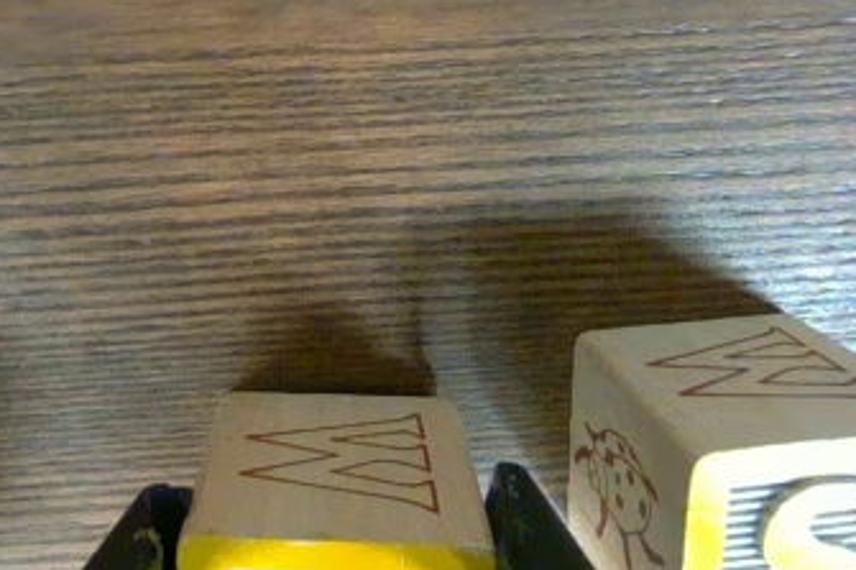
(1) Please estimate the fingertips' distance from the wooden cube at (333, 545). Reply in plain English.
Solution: roughly 0.019 metres
